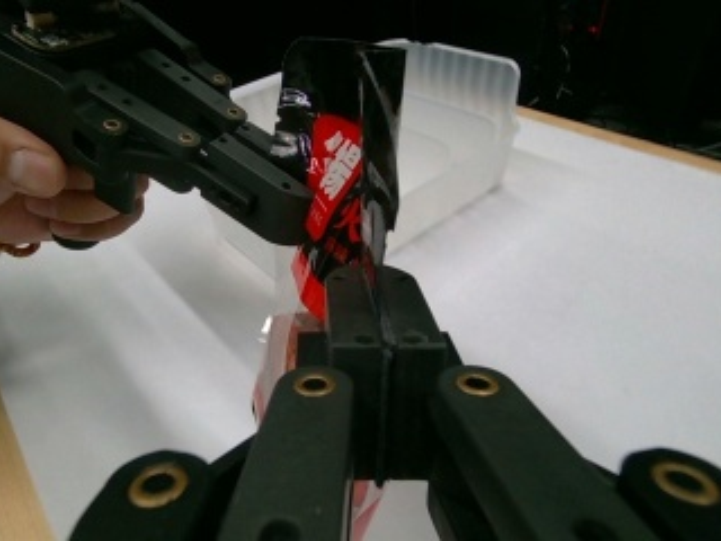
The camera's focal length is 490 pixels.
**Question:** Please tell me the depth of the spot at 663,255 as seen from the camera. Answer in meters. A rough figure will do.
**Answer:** 0.34m

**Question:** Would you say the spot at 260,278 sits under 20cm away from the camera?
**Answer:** no

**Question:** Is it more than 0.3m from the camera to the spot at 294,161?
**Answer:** no

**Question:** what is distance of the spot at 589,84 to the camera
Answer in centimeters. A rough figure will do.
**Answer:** 192cm

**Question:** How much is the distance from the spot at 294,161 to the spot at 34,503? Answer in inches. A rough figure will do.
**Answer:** 8in

